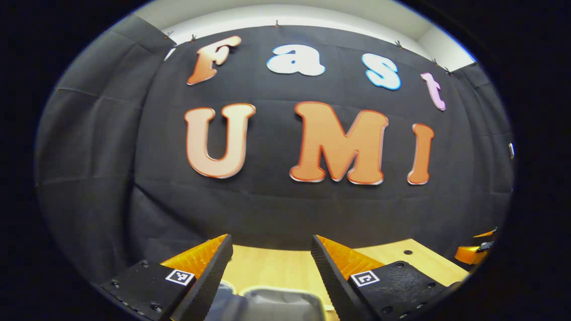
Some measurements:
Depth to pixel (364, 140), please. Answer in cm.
Roughly 42.9 cm.
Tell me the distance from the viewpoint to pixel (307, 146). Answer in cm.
Somewhere near 50.1 cm.
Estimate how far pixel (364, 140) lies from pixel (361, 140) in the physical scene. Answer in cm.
Roughly 0.9 cm.
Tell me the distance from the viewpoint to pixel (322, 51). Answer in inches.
Roughly 18.0 in.
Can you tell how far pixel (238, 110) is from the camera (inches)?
I'd estimate 20.1 in.
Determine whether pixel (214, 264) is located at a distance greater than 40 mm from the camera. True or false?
True.
